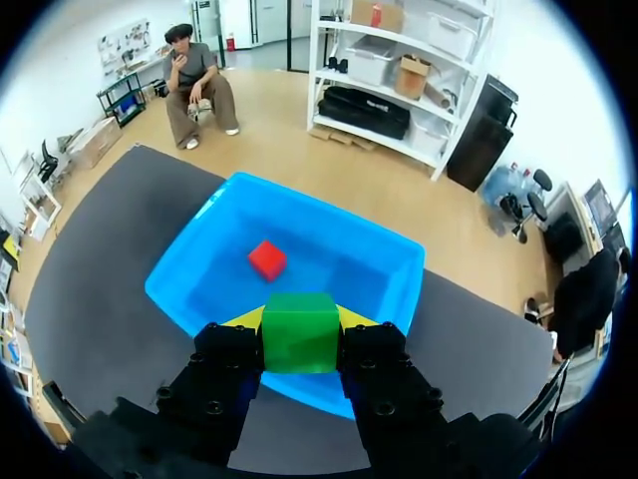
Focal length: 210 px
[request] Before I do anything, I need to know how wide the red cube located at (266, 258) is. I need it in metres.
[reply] I'd put it at 0.037 metres.
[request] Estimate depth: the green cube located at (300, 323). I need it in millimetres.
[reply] Approximately 91 millimetres.
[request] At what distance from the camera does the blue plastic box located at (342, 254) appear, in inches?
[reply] That's 10.0 inches.
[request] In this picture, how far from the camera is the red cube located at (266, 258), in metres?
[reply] 0.219 metres, roughly.
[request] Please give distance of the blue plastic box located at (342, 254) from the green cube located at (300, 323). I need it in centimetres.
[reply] approx 16.8 centimetres
